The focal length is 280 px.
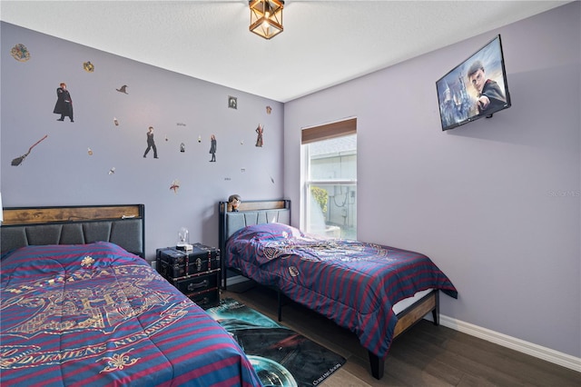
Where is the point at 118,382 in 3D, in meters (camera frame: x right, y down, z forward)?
(-0.61, 0.67, 0.98)

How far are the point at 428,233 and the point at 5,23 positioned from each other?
430 cm

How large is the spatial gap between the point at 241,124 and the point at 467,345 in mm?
3544

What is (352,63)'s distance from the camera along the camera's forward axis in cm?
306

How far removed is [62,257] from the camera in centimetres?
225

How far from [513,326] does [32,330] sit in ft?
10.7

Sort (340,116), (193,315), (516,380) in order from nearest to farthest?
(193,315) < (516,380) < (340,116)

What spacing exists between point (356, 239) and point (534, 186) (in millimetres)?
1831

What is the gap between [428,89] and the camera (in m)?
2.84

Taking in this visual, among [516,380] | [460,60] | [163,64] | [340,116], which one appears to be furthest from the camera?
[340,116]

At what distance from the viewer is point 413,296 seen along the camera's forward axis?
2.35 meters

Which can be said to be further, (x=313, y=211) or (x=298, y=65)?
(x=313, y=211)

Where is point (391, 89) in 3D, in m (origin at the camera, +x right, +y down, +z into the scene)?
(1.14, -1.17, 3.13)

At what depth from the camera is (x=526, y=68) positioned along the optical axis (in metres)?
2.26

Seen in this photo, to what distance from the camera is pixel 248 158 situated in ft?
13.3

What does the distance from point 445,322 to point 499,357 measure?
53cm

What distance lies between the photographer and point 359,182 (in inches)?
136

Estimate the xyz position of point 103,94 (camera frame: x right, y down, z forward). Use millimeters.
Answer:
(-1910, -1009, 2844)

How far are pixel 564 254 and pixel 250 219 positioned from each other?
10.3 ft

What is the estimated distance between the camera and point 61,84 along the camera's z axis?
2625 mm

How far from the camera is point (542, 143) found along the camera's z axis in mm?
2191

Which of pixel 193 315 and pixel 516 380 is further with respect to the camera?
pixel 516 380

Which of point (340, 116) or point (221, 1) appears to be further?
point (340, 116)
